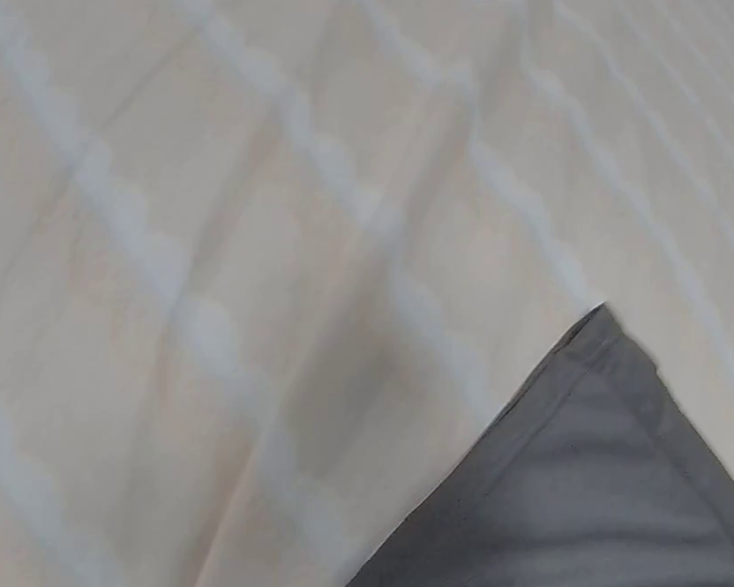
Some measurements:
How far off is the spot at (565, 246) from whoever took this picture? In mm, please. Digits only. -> 210
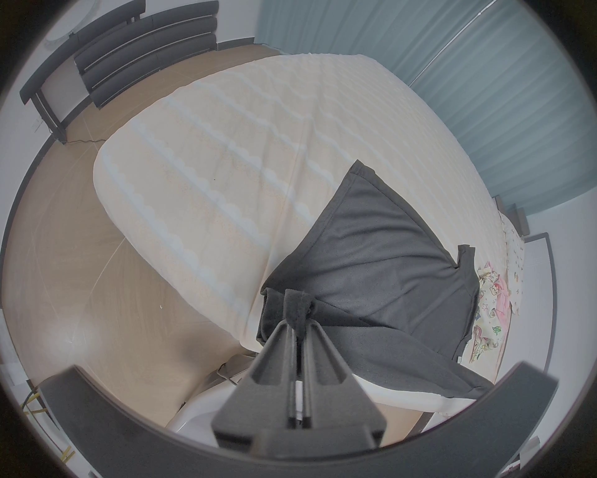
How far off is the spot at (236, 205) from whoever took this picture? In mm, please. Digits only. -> 198
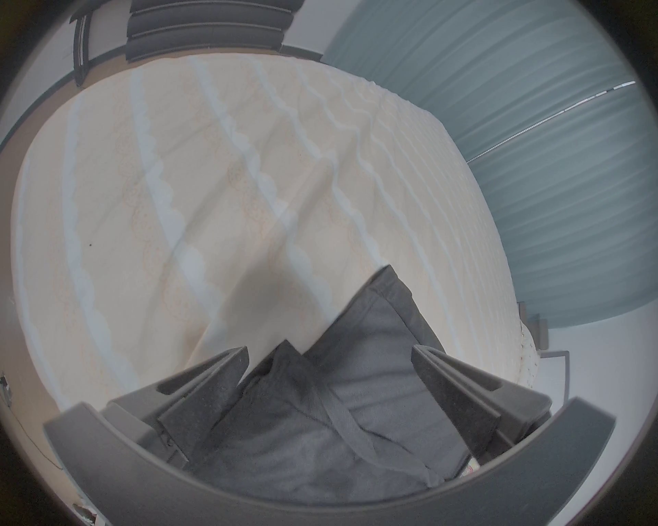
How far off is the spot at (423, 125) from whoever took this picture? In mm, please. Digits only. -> 476
